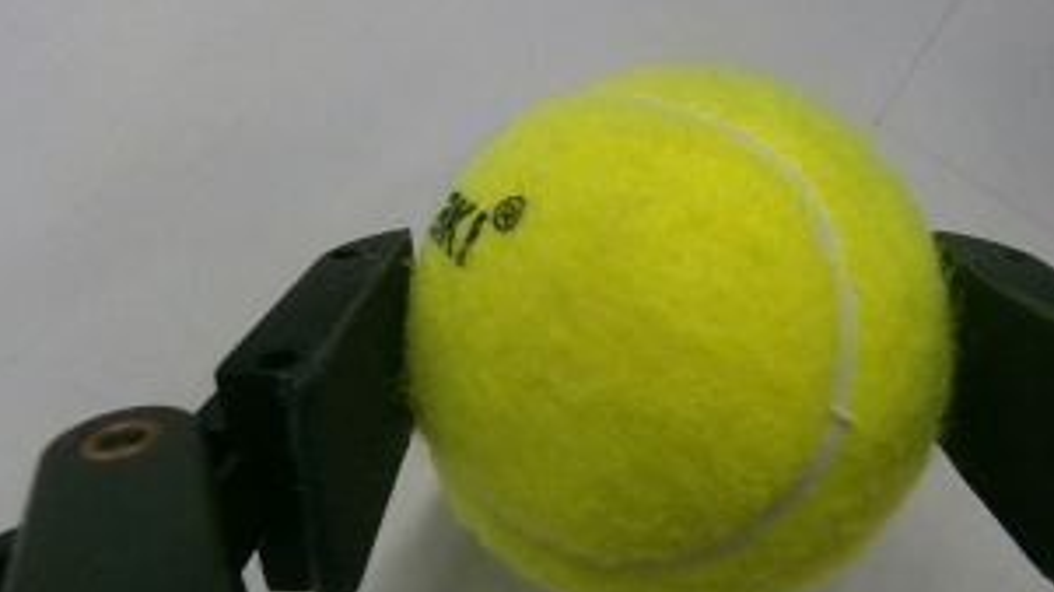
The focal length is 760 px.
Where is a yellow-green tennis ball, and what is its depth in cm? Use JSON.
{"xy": [677, 317], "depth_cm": 6.2}
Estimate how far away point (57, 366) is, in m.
0.131
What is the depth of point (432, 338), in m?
0.074
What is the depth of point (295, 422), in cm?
7.1
